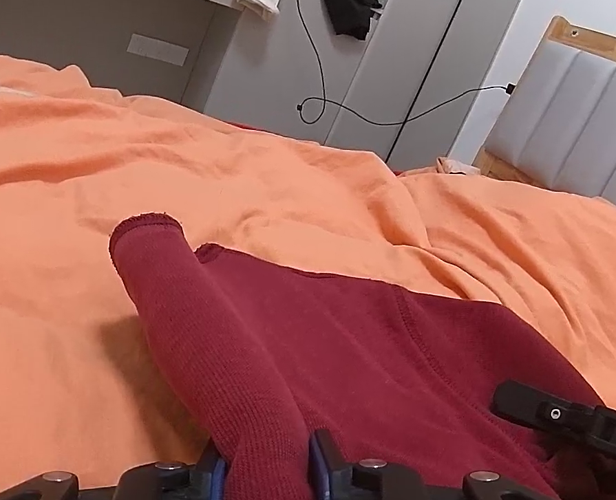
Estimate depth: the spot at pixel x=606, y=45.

About 49.4 in

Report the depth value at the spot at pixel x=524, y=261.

About 21.3 in

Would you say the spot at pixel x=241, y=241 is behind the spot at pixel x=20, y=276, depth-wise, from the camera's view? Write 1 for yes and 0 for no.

1

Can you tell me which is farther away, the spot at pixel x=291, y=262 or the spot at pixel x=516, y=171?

The spot at pixel x=516, y=171

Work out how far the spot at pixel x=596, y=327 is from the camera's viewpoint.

About 19.2 in

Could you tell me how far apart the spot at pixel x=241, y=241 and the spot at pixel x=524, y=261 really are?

About 12.8 in

